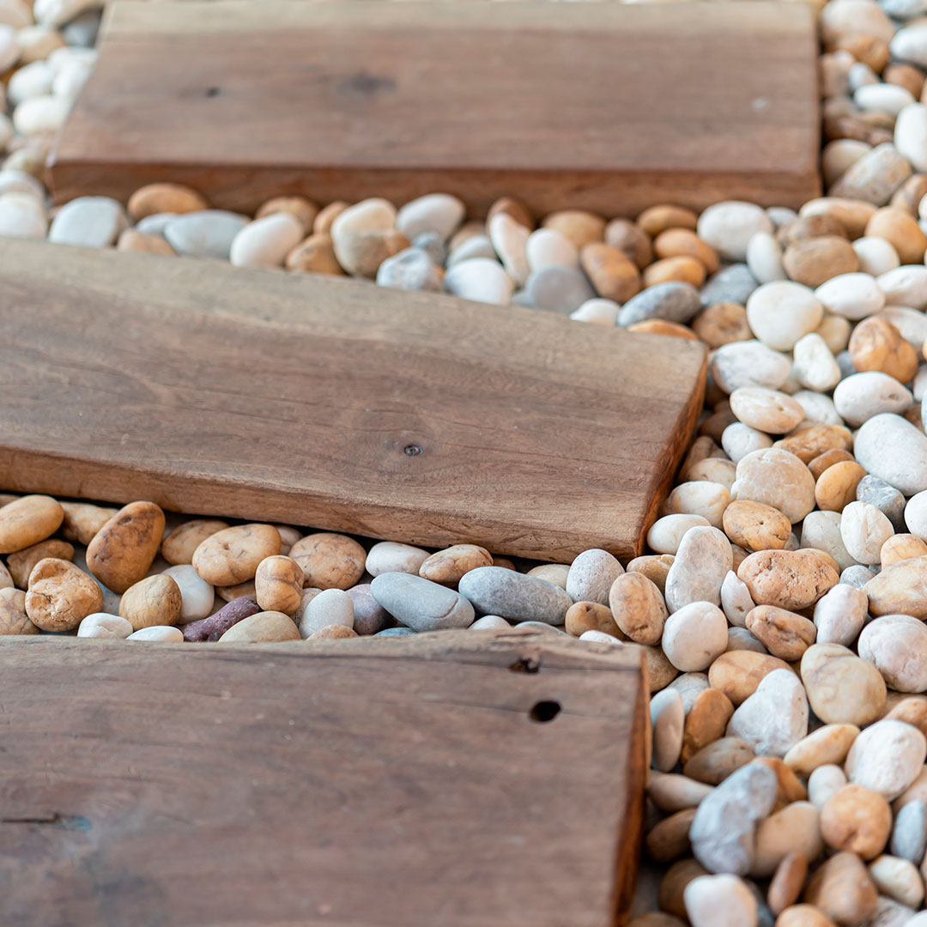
the tan pebble located at (126, 545) actual length (cm) = 5.0
closest to lens, the tan pebble located at (126, 545) or the pebble located at (733, 820) = pebble
width of the tan pebble located at (126, 545) (cm) = 3.3
measured depth of the small white stone located at (784, 313) (cm) = 93.3
the small white stone located at (784, 313) est. width (cm) = 4.5
the pebble located at (733, 820) maximum length (cm) = 5.0
